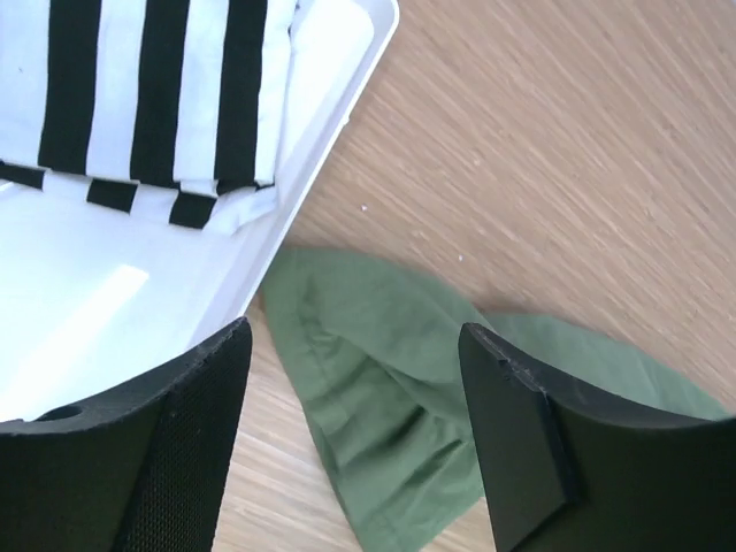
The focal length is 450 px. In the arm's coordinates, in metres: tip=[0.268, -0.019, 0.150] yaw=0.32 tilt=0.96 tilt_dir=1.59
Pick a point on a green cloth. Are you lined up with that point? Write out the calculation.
Green cloth: pixel (363, 327)
Spot straight below the gripper: (273, 314)
Gap right in the picture ~ 0.059 m
Gap up in the picture ~ -0.010 m
Picture right, in the arm's axes = (cos(yaw), sin(yaw)) = (cos(0.32), sin(0.32)) = (0.949, 0.315)
Picture up, in the arm's axes = (-sin(yaw), cos(yaw)) = (-0.315, 0.949)
Move = gap right * picture right + gap up * picture up = 0.059 * (0.949, 0.315) + (-0.010) * (-0.315, 0.949) = (0.059, 0.009) m
Target = tip + move = (0.268, -0.019) + (0.059, 0.009) = (0.327, -0.010) m
Length of the move = sqrt(0.059**2 + 0.009**2) = 0.060 m
Lined up (within 0.02 m)? 0.060 >= 0.02, so no
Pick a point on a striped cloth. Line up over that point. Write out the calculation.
Striped cloth: pixel (131, 112)
Spot straight below the gripper: (273, 314)
Gap right in the picture ~ -0.076 m
Gap up in the picture ~ 0.101 m
Picture right, in the arm's axes = (cos(yaw), sin(yaw)) = (cos(0.32), sin(0.32)) = (0.949, 0.315)
Picture up, in the arm's axes = (-sin(yaw), cos(yaw)) = (-0.315, 0.949)
Move = gap right * picture right + gap up * picture up = -0.076 * (0.949, 0.315) + 0.101 * (-0.315, 0.949) = (-0.104, 0.072) m
Target = tip + move = (0.268, -0.019) + (-0.104, 0.072) = (0.164, 0.053) m
Length of the move = sqrt((-0.104)**2 + 0.072**2) = 0.126 m
Lined up before moving (within 0.02 m)? 0.126 >= 0.02, so no
